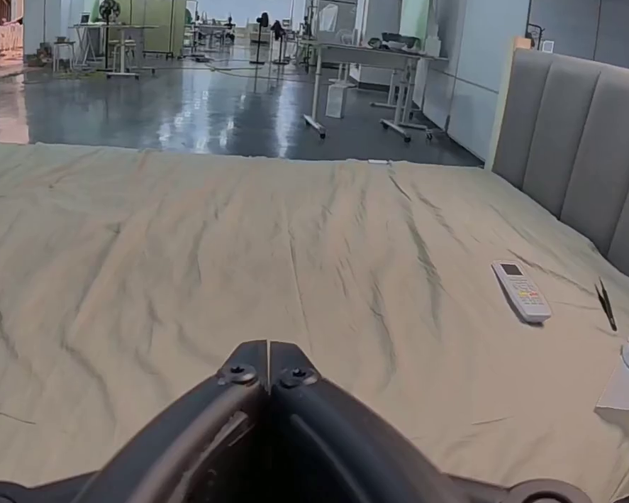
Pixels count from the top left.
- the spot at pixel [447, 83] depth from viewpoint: 3.38 meters
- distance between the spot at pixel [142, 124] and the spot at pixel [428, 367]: 3.20 meters
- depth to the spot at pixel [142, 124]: 2.99 meters
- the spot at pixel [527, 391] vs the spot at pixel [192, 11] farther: the spot at pixel [192, 11]
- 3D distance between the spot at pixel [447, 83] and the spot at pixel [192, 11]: 4.71 meters
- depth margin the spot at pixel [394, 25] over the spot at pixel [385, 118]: 1.06 meters
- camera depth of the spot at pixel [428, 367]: 0.43 meters
